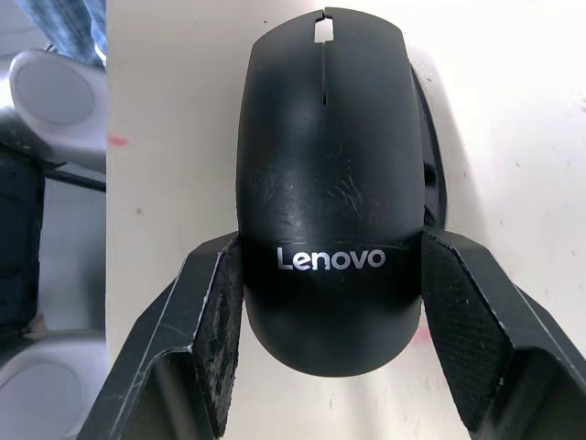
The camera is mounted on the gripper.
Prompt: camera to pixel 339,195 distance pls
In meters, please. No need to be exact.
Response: 0.09 m

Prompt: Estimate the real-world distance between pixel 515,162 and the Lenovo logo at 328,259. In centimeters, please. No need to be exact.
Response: 11 cm

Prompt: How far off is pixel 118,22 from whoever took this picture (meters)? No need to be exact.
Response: 0.17 m

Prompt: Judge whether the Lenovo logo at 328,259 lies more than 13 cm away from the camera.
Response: no

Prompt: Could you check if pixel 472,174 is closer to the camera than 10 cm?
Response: no

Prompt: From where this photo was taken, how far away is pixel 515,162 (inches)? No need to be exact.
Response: 6 in

